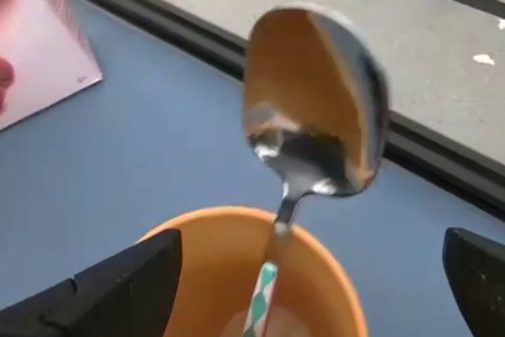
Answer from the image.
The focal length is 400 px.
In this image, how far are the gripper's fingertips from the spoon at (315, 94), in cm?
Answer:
4.3
